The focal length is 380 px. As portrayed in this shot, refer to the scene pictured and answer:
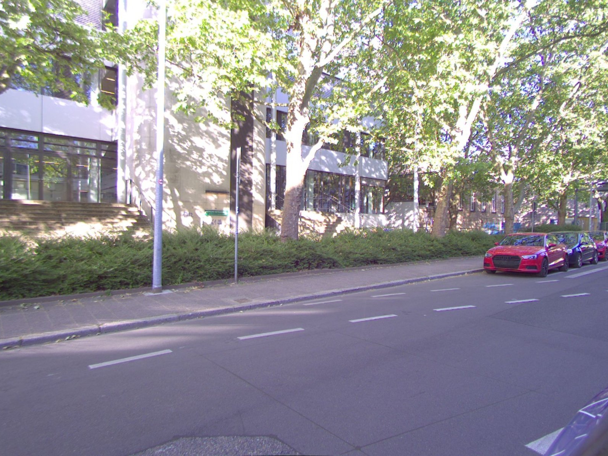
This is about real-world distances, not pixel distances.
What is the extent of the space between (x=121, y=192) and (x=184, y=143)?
3424 millimetres

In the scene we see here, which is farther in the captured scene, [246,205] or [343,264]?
[246,205]

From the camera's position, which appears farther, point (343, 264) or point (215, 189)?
point (215, 189)

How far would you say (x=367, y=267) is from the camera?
12739 millimetres

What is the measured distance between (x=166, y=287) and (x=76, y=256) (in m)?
1.88

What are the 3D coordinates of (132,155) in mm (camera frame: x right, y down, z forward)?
(-7707, -3115, 16553)

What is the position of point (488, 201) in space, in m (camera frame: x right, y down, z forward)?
(26.70, -3.76, 55.79)

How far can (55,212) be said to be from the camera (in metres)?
13.3

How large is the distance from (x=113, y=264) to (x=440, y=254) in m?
12.9

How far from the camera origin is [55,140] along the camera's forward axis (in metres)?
21.5

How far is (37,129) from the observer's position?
16.9 metres

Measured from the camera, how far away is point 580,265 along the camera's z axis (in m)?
15.7

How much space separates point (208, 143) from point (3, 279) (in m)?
12.2

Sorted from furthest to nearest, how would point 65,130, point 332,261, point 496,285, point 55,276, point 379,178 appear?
point 379,178 → point 65,130 → point 332,261 → point 496,285 → point 55,276

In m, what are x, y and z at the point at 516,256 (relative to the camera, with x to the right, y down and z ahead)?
(6.79, 0.88, 12.41)

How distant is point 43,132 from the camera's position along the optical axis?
17281mm

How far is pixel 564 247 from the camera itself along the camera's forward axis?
545 inches

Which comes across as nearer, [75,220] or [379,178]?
[75,220]

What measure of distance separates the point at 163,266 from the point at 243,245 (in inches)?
96.7

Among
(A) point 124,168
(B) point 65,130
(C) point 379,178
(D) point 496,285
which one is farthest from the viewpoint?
(C) point 379,178

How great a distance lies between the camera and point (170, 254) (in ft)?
29.7

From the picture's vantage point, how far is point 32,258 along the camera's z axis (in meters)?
7.01

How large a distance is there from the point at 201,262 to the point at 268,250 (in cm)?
224
